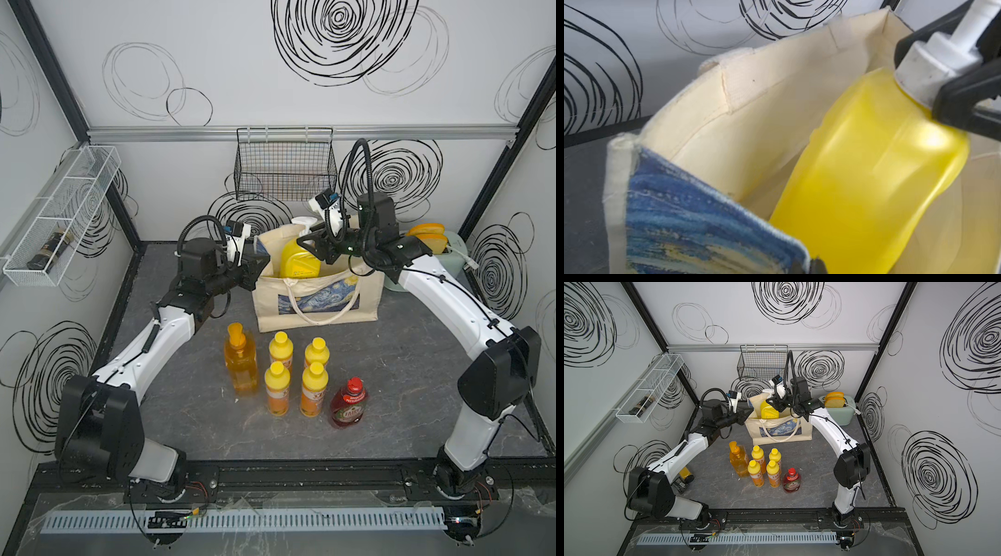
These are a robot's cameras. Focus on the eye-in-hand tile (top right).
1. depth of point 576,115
43.8 cm.
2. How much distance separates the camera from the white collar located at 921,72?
11.4 cm.
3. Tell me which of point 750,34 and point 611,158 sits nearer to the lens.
Point 611,158.
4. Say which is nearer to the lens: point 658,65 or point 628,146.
Point 628,146.
